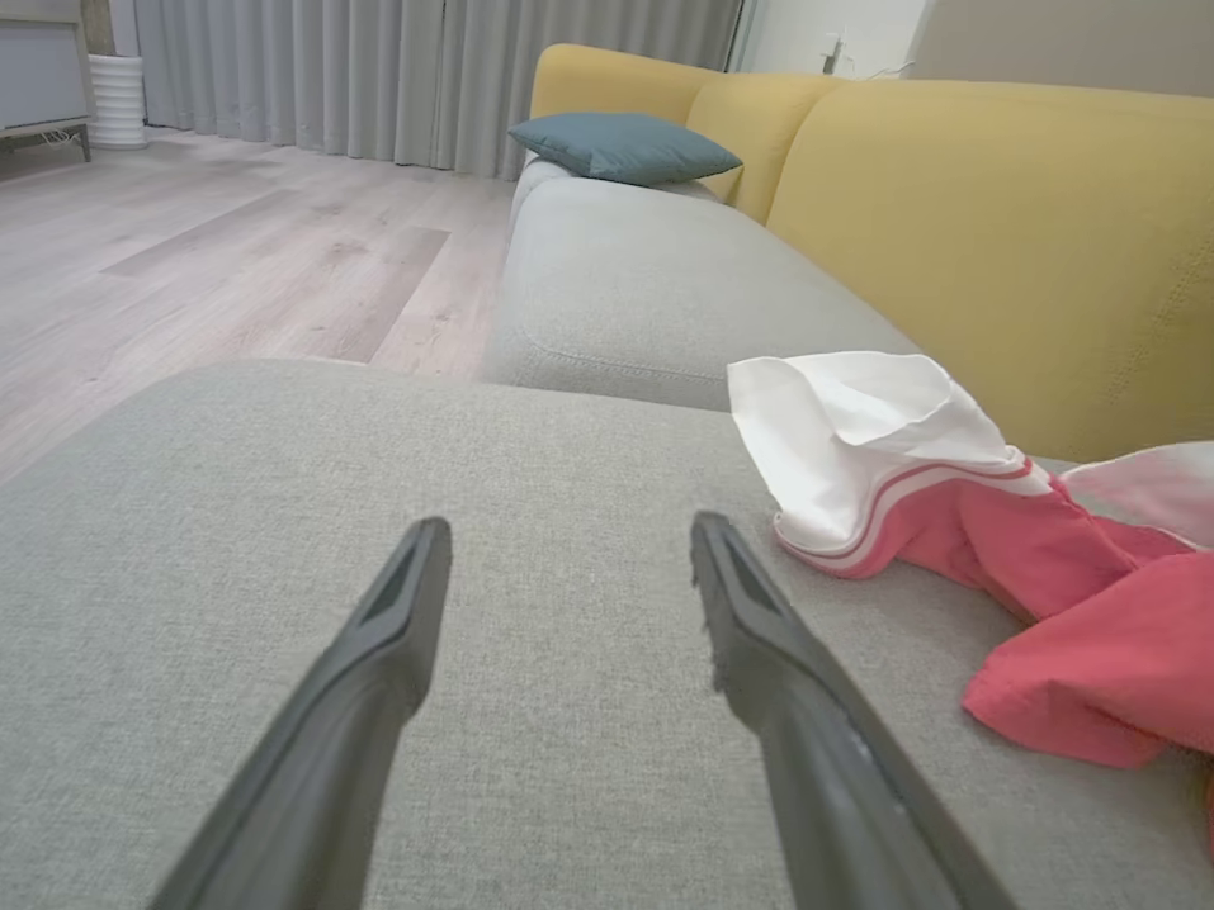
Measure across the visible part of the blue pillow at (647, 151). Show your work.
Real span ≈ 63.9 cm
Opposite edges: (513, 128), (739, 168)
Span in pixels = √((739 − 513)² + (168 − 128)²) = 230 px
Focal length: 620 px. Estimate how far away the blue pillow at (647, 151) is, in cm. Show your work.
Depth = focal length × real span ÷ span in pixels = 620 × 63.9 ÷ 230 = 172.3 cm
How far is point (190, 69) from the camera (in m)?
3.10
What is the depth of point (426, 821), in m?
0.19
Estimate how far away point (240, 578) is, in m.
0.25
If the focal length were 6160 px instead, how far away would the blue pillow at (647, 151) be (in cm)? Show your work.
Depth = focal length × real span ÷ span in pixels = 6160 × 63.9 ÷ 230 = 1711.4 cm
